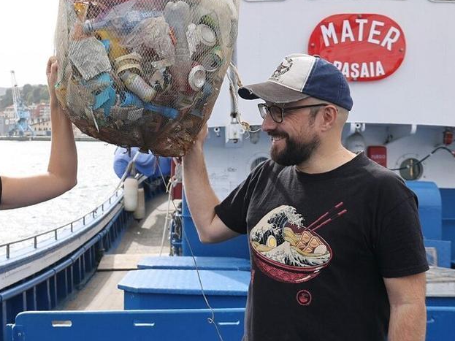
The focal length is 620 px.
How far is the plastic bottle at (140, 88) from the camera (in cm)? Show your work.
Edges: (123, 72), (152, 99)
Real span: about 13.3 cm
Span in the image = sqrt((152 - 123)^2 + (99 - 72)^2) = 40 px
Distance = focal length * real span / span in the image = 620 * 13.3 / 40 = 206.2 cm
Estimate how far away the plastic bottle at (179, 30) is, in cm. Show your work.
Edges: (178, 1), (178, 69)
Real span: about 22.9 cm
Span in the image = 69 - 1 = 68 px
Distance = focal length * real span / span in the image = 620 * 22.9 / 68 = 208.8 cm
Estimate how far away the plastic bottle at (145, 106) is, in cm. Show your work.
Edges: (121, 99), (178, 112)
Real span: about 20.1 cm
Span in the image = sqrt((178 - 121)^2 + (112 - 99)^2) = 58 px
Distance = focal length * real span / span in the image = 620 * 20.1 / 58 = 214.9 cm
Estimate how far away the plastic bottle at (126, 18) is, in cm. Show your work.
Edges: (83, 30), (161, 14)
Real span: about 26.4 cm
Span in the image = sqrt((161 - 83)^2 + (30 - 14)^2) = 80 px
Distance = focal length * real span / span in the image = 620 * 26.4 / 80 = 204.6 cm
